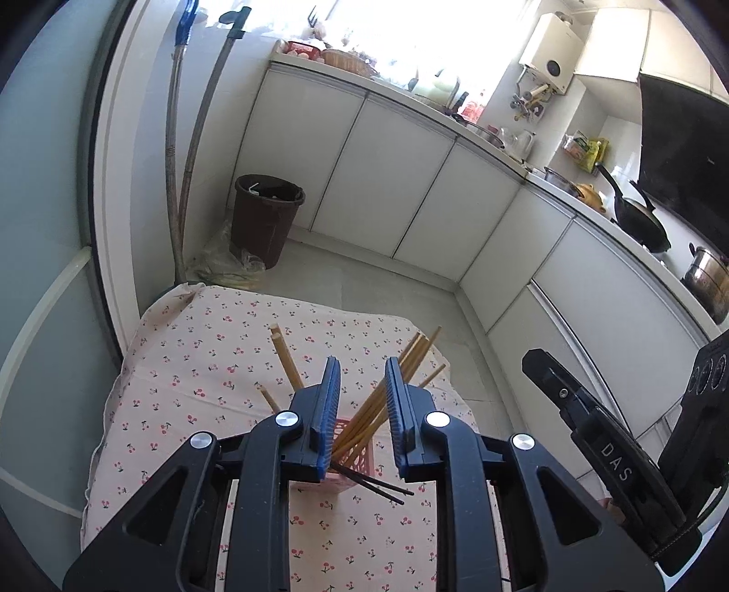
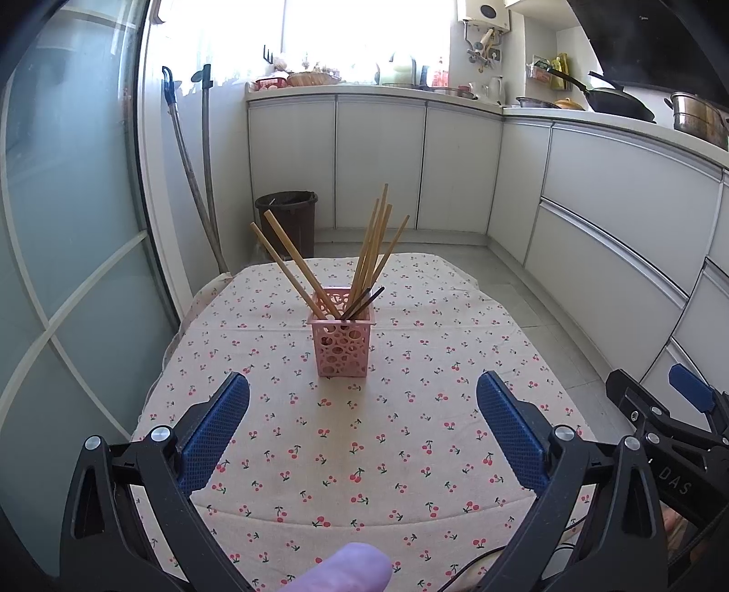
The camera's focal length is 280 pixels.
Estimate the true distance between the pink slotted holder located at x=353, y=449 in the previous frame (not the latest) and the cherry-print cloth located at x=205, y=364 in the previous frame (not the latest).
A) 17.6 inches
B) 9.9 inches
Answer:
B
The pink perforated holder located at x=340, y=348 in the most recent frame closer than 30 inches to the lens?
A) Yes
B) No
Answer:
A
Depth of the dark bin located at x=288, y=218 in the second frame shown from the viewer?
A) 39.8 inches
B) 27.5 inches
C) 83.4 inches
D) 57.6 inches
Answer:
A
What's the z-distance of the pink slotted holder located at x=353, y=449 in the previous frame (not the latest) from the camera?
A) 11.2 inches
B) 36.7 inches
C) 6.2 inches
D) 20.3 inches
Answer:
A
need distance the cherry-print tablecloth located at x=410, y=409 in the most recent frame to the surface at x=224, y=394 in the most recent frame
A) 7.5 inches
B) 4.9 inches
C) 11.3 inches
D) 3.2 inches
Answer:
C
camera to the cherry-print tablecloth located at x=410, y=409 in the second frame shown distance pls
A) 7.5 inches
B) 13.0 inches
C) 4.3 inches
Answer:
B
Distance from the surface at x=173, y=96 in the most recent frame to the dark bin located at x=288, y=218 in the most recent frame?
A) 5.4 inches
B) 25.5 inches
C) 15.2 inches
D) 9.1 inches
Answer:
B
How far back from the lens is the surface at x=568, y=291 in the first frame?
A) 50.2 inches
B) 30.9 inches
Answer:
B
